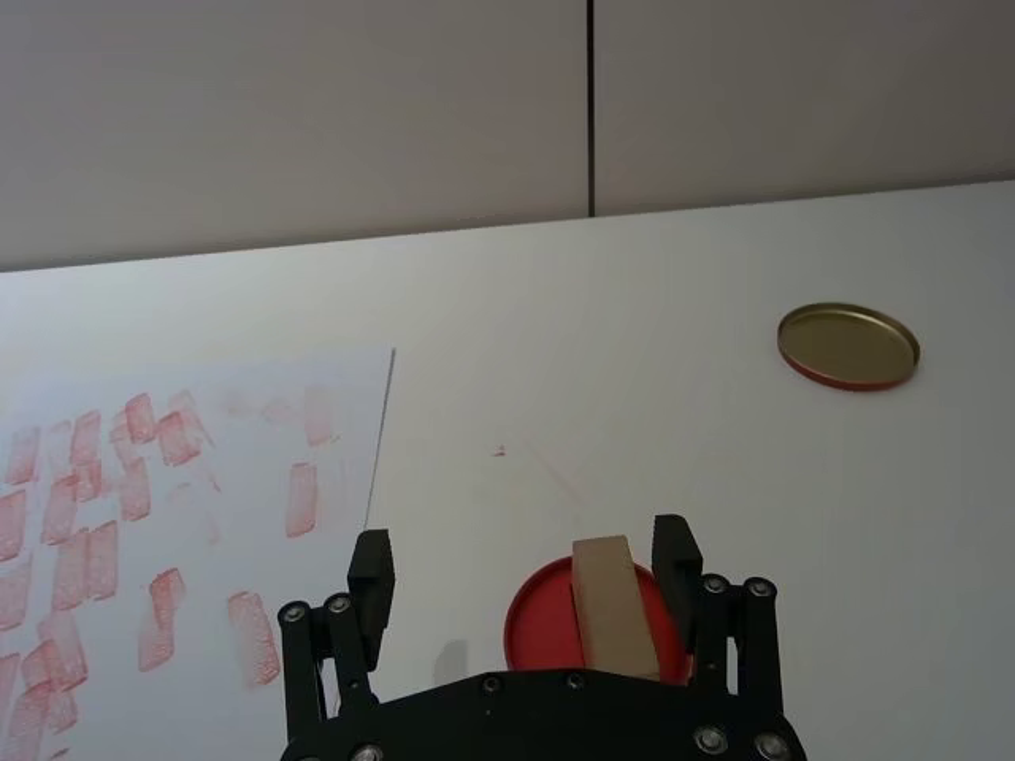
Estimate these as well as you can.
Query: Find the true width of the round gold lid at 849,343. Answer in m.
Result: 0.070 m
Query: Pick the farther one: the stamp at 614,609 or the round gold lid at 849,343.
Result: the round gold lid
